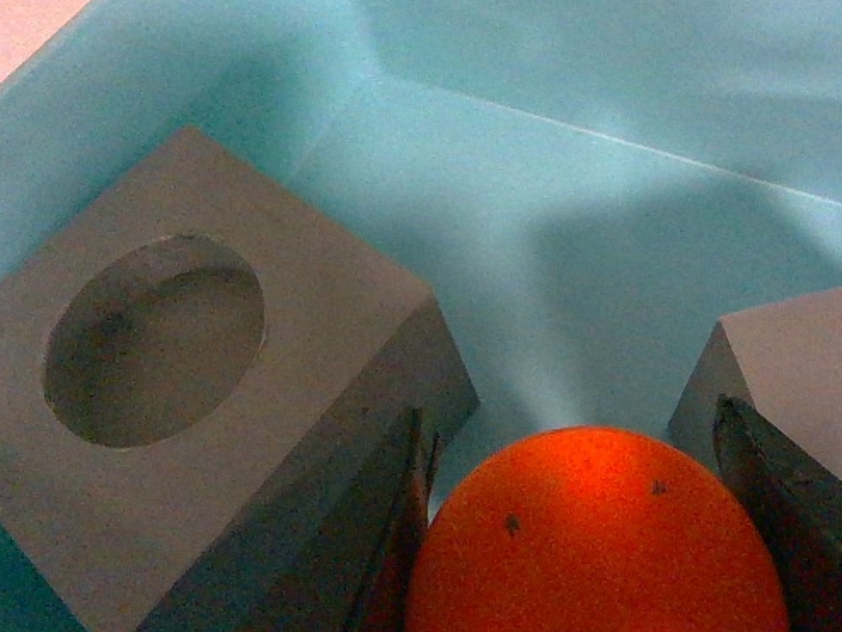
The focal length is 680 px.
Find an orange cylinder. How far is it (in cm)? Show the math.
Pixel: (600, 556)
Edge pixels: (421, 547), (766, 547)
Apparent size = 766 - 421 = 345 px
Real size ~ 4.1 cm
Depth = focal length * real size / apparent size = 680 * 4.1 / 345 = 8.1 cm
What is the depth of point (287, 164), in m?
0.268
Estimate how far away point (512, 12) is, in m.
0.242
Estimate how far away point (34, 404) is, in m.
0.144
